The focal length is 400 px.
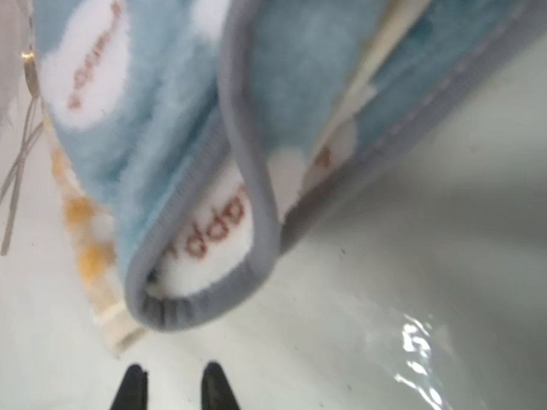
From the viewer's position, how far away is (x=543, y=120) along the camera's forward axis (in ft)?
0.495

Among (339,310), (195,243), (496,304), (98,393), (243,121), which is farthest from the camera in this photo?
(98,393)

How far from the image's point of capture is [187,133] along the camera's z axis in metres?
0.112

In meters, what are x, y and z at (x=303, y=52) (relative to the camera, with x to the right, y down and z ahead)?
(0.007, -0.034, 0.097)

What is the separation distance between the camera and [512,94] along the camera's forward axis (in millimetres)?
156

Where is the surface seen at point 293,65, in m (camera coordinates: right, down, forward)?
(0.004, -0.031, 0.098)

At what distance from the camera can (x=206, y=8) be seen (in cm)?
9.9

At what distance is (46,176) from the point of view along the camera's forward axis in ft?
1.068

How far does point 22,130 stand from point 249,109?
383 mm

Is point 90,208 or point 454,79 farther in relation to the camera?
point 90,208

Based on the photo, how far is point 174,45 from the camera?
0.106 meters

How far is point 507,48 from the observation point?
0.135 m

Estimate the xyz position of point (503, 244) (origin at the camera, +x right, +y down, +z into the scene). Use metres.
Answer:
(0.069, 0.010, 0.152)

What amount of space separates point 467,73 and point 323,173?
50mm

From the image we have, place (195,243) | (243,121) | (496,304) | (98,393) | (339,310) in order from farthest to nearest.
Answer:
(98,393) → (339,310) → (496,304) → (195,243) → (243,121)

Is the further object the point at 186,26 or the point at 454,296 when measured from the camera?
the point at 454,296

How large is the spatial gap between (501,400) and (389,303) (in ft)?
0.121

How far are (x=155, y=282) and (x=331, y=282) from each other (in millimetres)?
75

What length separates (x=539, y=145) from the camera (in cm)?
15.0

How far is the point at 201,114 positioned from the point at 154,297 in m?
0.061

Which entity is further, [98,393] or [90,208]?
[98,393]

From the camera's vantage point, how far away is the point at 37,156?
0.343 m
